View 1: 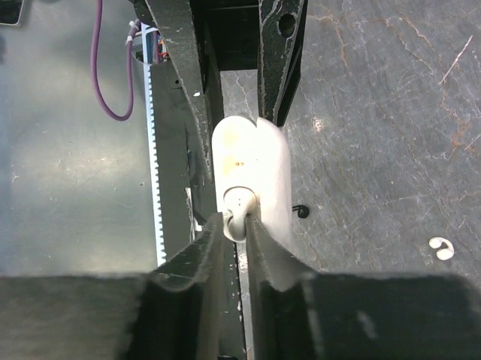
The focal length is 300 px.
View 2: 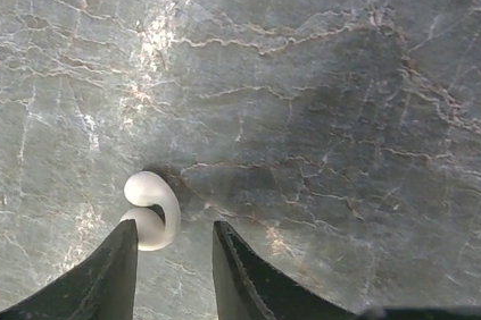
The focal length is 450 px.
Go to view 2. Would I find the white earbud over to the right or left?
Left
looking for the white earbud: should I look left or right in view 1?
Right
